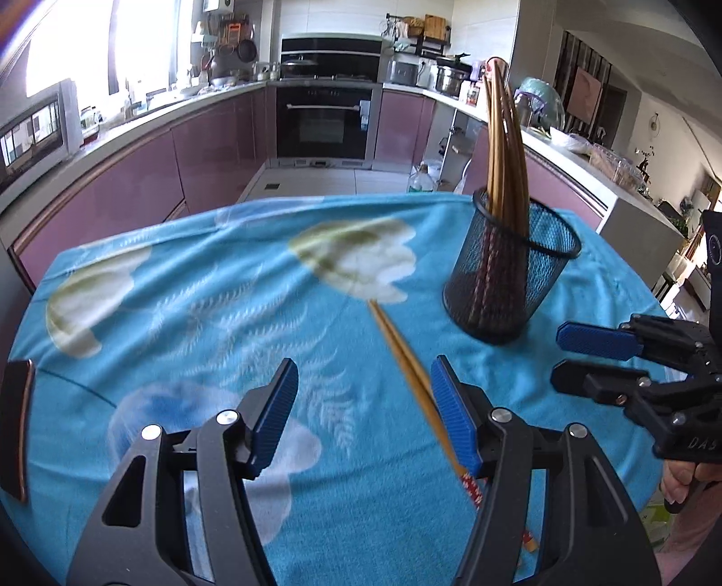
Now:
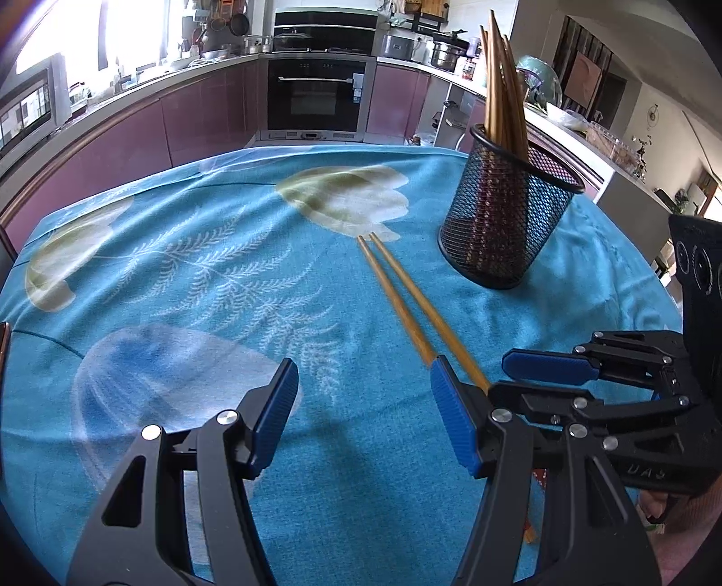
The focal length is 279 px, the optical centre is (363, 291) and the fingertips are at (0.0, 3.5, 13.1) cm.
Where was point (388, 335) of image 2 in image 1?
[395, 395]
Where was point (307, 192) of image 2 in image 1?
[320, 252]
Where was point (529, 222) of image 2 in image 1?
[528, 281]
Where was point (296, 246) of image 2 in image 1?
[311, 310]
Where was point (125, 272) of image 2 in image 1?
[151, 329]
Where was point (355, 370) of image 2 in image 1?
[367, 427]
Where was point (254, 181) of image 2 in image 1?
[269, 237]
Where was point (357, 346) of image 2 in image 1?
[368, 406]
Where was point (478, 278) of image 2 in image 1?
[479, 334]
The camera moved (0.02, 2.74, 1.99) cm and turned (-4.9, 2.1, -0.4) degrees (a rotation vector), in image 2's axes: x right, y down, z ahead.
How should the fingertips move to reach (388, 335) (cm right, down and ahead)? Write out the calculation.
Match in image 1: (395, 395)
Lens distortion: too large to triangulate
Depth by eye ≈ 15.5 cm
Right of the camera = (x - centre x) * depth / focal length = (388 - 363) * 15.5 / 279 = 1.4 cm
Down from the camera = (y - centre y) * depth / focal length = (335 - 291) * 15.5 / 279 = 2.4 cm
From the fingertips = (right, down, depth) - fingertips = (1.4, 2.4, 15.5) - (0.0, 3.5, 13.1) = (1.4, -1.1, 2.4) cm
Would the fingertips close on that exact spot? no
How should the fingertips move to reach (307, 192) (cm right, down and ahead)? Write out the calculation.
Match in image 1: (320, 252)
Lens distortion: too large to triangulate
Depth by eye ≈ 23.0 cm
Right of the camera ≈ -4.9 cm
Down from the camera ≈ -8.7 cm
From the fingertips = (right, down, depth) - fingertips = (-4.9, -8.7, 23.0) - (0.0, 3.5, 13.1) = (-4.9, -12.2, 9.9) cm
Would the fingertips close on that exact spot? no
